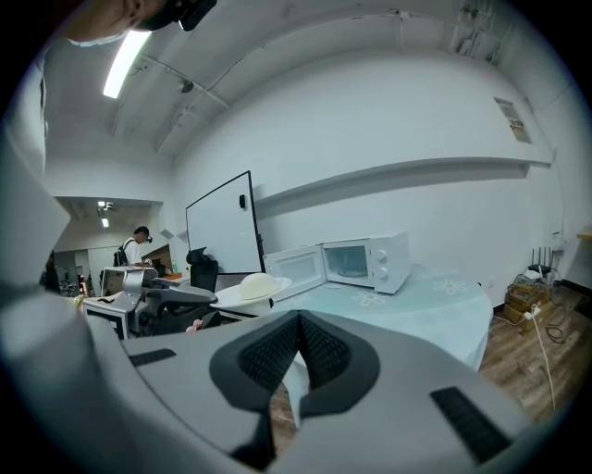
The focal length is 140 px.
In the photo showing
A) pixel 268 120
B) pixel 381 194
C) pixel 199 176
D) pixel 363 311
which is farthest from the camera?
pixel 199 176

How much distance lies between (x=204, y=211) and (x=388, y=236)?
5.662 ft

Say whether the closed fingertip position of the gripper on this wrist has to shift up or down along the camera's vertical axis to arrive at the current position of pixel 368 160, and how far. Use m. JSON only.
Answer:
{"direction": "up", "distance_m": 0.626}

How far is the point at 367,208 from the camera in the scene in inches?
42.45

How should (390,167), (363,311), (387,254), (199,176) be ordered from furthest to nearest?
(199,176), (390,167), (387,254), (363,311)

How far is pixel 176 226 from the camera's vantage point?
2.017 metres

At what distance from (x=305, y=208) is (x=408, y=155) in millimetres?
953

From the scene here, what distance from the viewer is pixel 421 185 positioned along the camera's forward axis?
0.899 meters

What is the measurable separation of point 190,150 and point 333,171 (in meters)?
2.505

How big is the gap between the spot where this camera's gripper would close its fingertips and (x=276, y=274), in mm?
626

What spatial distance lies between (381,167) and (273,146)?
98.3cm

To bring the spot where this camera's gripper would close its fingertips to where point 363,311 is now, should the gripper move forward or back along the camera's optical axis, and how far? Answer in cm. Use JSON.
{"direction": "forward", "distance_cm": 36.1}

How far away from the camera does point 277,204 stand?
137.1 centimetres

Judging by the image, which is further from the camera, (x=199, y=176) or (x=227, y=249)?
(x=199, y=176)

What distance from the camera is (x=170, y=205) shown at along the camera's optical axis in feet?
6.939

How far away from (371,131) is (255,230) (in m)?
1.247

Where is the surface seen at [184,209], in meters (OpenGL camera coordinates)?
(-1.813, 0.434, -1.873)

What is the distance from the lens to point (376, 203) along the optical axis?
3.450ft

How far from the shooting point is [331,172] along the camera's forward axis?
3.351ft

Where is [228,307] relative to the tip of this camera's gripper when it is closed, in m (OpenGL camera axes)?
(-0.101, -0.059, -0.088)

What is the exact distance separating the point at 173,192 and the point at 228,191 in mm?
1901

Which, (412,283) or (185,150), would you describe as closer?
(412,283)

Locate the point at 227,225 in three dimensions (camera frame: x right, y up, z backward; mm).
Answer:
(-684, 110, -1276)

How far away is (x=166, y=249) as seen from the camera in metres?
2.206

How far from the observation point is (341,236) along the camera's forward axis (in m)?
1.164

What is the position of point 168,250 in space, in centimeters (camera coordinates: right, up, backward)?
(-259.6, -27.8, -223.2)

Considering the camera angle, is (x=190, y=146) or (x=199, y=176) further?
(x=190, y=146)
